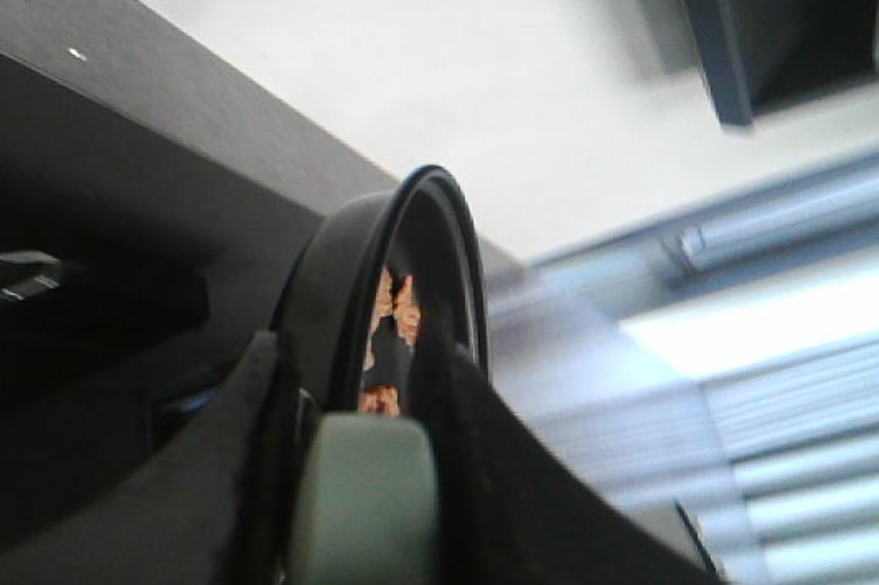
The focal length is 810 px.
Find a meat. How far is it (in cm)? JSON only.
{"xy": [406, 307], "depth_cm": 23.0}
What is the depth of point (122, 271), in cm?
42.0
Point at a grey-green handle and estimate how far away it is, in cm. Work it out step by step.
Position in the image: (361, 529)
Edge pixels: (291, 527), (436, 531)
Size in pixels = √((436 - 291)² + (531 - 527)²) = 145 px
Physical size ≈ 1.5 cm
Distance from the camera = focal length × physical size / size in pixels = 810 × 1.5 / 145 = 8.4 cm
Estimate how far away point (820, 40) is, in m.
0.650
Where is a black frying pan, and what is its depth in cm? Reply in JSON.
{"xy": [330, 266], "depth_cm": 15.8}
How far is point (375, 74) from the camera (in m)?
0.659
